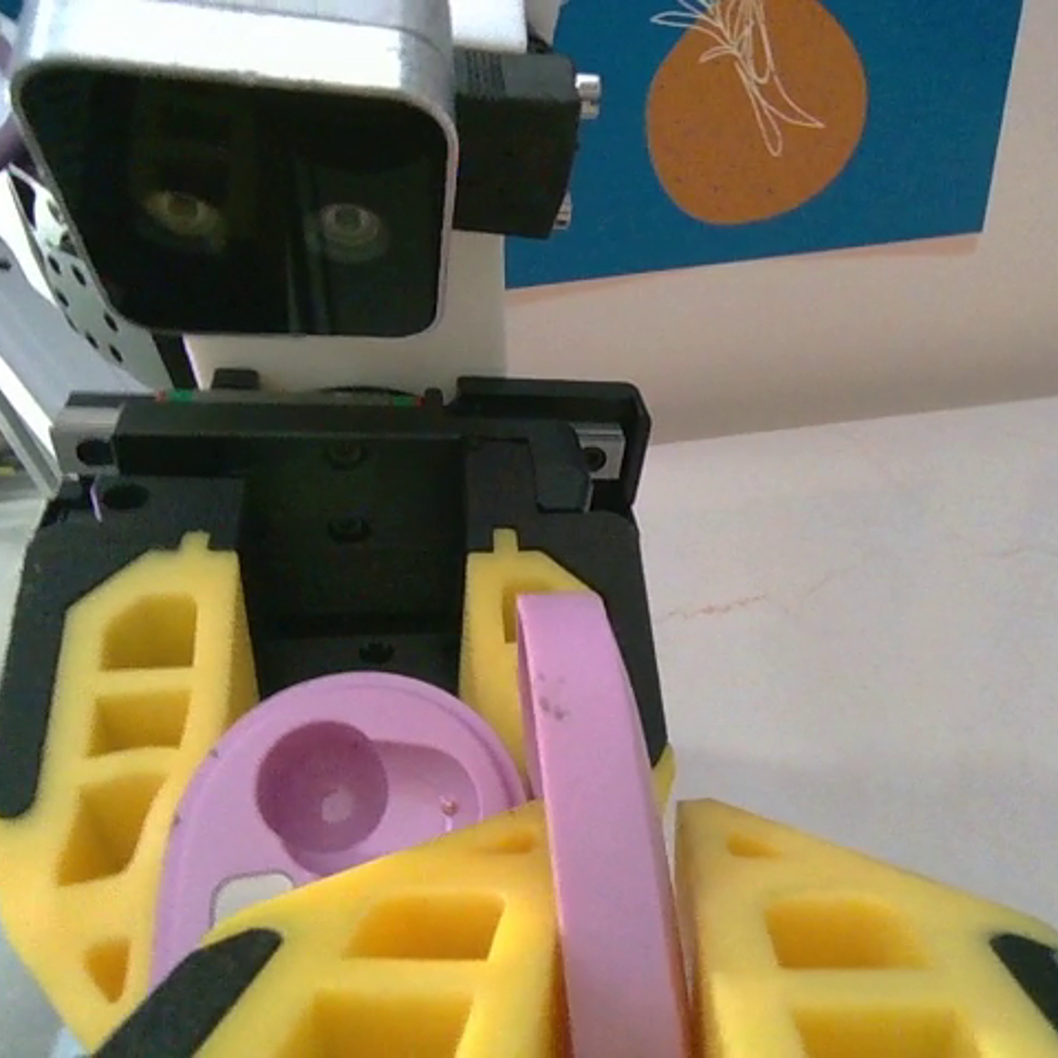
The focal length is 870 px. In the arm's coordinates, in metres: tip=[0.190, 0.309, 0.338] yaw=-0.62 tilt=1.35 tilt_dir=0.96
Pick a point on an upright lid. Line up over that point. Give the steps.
Upright lid: at (602, 816)
Spot straight below the gripper: (631, 838)
Error right in the picture ≈ -0.002 m
Error up in the picture ≈ -0.013 m (measured parallel to the ground, though from here the point appears above the landing spot)
Picture right, in the arm's axes = (cos(yaw), sin(yaw)) = (cos(-0.62), sin(-0.62)) = (0.814, -0.581)
Picture up, in the arm's axes = (-sin(yaw), cos(yaw)) = (0.581, 0.814)
Move = error right * picture right + error up * picture up = -0.002 * (0.814, -0.581) + (-0.013) * (0.581, 0.814) = (-0.009, -0.009) m
New position = tip + move = (0.190, 0.309) + (-0.009, -0.009) = (0.181, 0.300) m
Distance to move = sqrt((-0.009)^2 + (-0.009)^2) = 0.013 m
Lined up already (within 0.02 m)? 0.013 < 0.02, so yes
